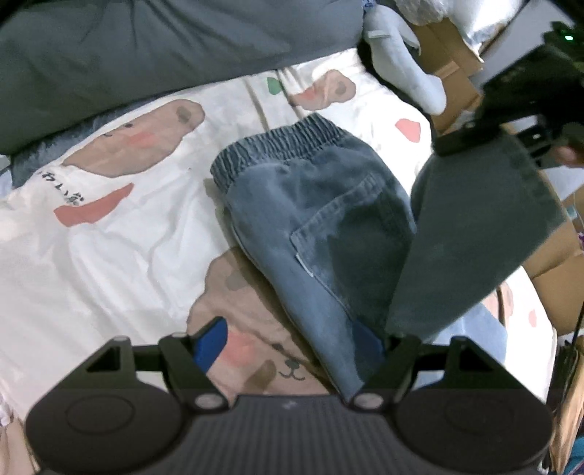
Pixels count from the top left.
Question: Estimate depth: point (x=142, y=119). Report lengths in meters. A rough figure will do. Number only.
Answer: 0.28

Question: Depth reading at the dark grey duvet at (x=146, y=48) in meters? A rough figure will do. Number only.
Answer: 0.21

Question: How far from the pale soft toy at (x=409, y=69) is the dark grey duvet at (x=146, y=48) in meters? A rough figure will do. Number only.
Answer: 0.45

Question: Distance between point (x=120, y=130) and point (x=142, y=119) please
Report lengths in meters. A rough figure will do. Number only.
Answer: 0.03

Question: Distance from camera: which is greater, the pale soft toy at (x=409, y=69) or point (x=292, y=144)?
Answer: pale soft toy at (x=409, y=69)

